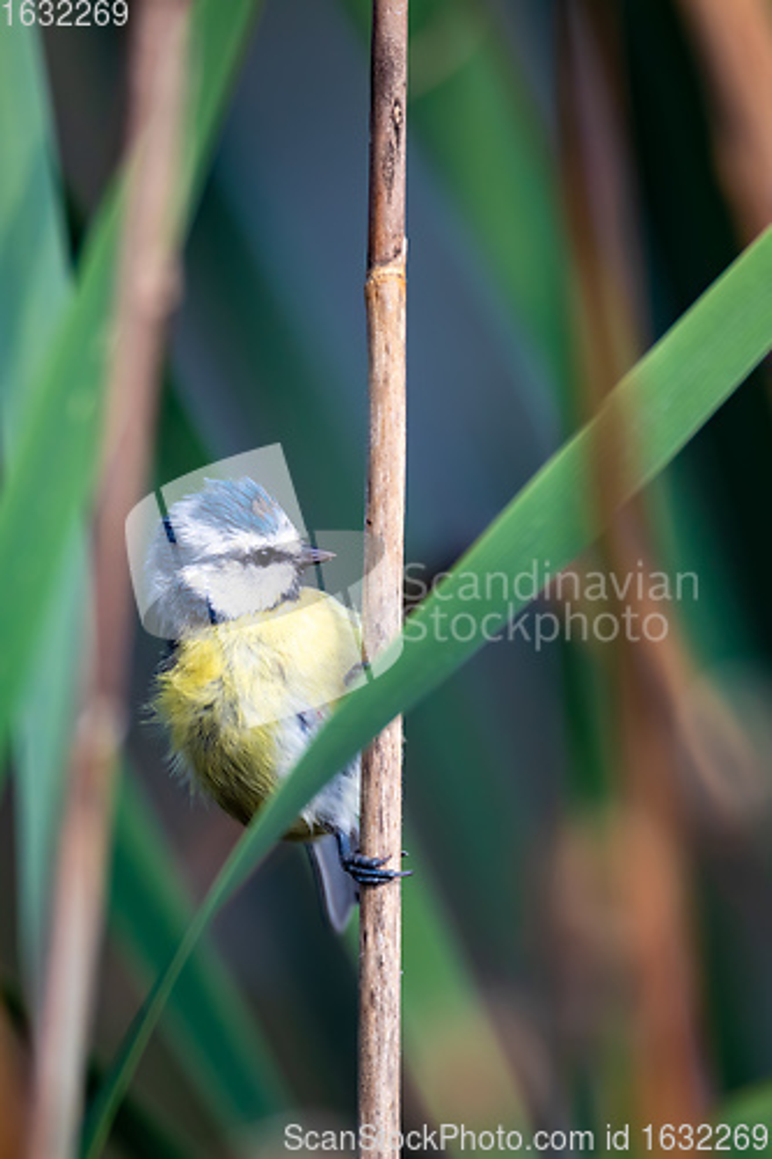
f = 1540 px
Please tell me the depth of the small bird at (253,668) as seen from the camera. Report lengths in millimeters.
324 millimeters
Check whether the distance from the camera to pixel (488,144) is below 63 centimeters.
yes
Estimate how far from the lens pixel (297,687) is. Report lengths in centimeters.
32.3 centimeters
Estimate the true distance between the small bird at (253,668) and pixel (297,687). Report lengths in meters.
0.010 meters
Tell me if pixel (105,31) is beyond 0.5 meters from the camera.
no
